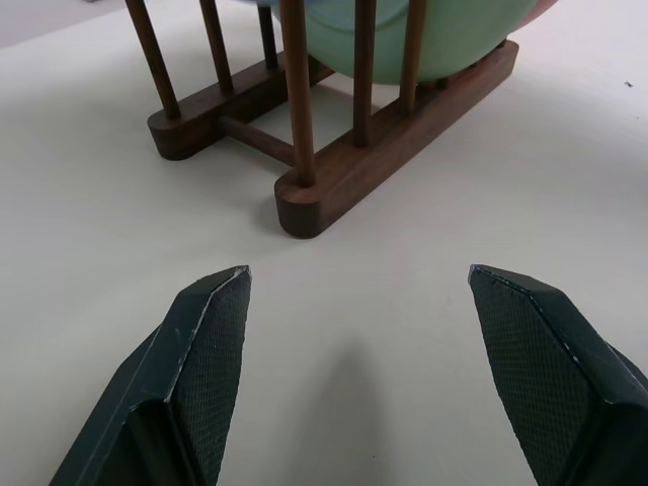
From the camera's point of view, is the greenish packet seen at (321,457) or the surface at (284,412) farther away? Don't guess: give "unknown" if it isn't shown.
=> unknown
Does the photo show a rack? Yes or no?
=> Yes
